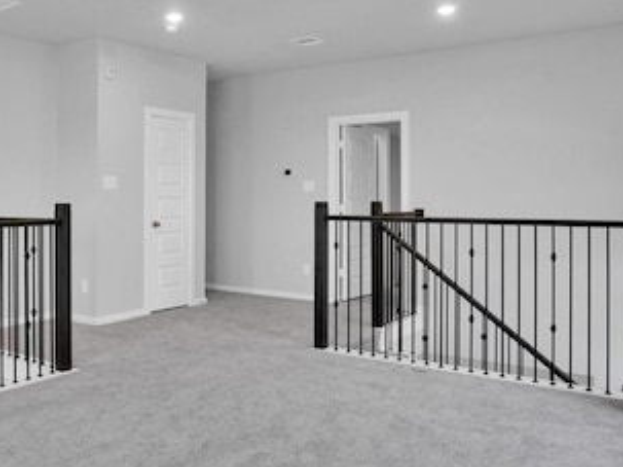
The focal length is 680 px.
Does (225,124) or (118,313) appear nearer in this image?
(118,313)

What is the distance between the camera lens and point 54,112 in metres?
6.28

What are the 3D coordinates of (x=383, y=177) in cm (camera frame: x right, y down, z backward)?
(91, -76, -951)

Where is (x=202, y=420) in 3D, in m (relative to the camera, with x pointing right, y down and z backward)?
(-0.57, 0.97, -3.51)

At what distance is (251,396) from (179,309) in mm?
3117

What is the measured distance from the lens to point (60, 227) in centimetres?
430

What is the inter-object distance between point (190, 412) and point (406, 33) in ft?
14.0

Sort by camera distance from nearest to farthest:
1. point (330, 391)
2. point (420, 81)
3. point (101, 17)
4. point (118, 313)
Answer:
point (330, 391) → point (101, 17) → point (118, 313) → point (420, 81)

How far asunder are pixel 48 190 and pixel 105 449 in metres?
3.93

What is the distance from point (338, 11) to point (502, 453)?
3589 millimetres

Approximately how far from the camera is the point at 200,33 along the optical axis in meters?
6.02

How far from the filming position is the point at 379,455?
321 centimetres

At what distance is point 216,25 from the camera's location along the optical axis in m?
5.76

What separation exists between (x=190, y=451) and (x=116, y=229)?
141 inches

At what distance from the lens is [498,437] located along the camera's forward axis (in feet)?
11.7

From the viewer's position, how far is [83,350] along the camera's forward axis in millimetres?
4943

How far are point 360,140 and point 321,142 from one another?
2.59 ft

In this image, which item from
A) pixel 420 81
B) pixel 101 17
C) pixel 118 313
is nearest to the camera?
pixel 101 17

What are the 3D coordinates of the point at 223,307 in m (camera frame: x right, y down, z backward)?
(-0.96, 0.78, -7.15)

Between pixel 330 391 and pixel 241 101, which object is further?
pixel 241 101

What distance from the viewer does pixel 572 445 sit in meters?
3.52

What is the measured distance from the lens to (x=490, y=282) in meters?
7.15

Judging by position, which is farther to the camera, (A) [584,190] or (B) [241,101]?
(B) [241,101]
